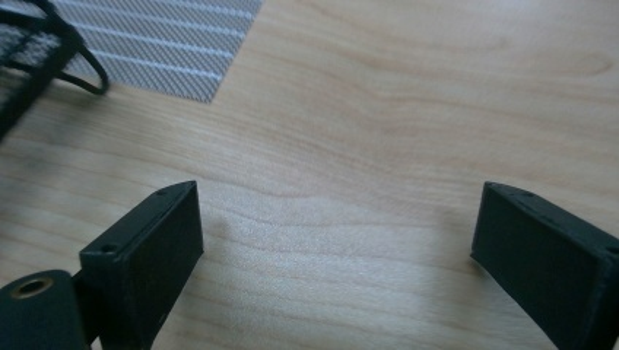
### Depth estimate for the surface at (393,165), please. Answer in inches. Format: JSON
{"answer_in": 4.5}

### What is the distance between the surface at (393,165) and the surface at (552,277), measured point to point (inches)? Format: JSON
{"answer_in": 2.4}

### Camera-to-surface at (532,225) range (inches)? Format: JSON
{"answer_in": 2.7}

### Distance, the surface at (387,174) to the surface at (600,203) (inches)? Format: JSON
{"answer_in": 2.9}

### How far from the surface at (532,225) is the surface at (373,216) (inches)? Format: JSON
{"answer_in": 1.9}

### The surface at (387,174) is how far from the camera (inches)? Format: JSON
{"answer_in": 4.5}

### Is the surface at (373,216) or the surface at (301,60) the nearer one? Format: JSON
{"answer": "surface at (373,216)"}

